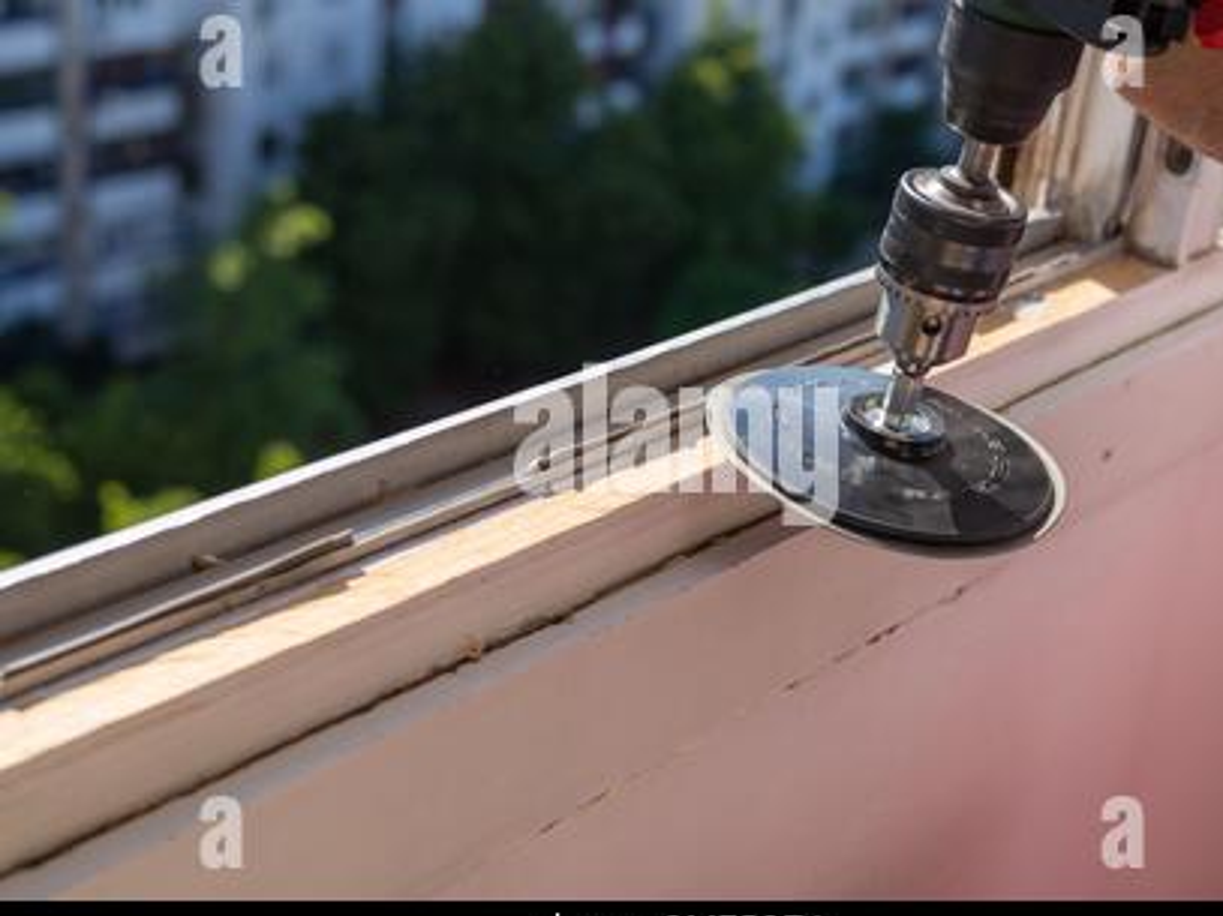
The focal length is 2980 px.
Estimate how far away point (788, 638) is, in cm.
102.0
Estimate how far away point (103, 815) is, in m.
0.961
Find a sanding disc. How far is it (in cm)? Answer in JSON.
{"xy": [884, 479], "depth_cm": 99.3}
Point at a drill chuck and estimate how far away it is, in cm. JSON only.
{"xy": [945, 262], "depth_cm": 97.5}
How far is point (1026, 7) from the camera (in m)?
0.960
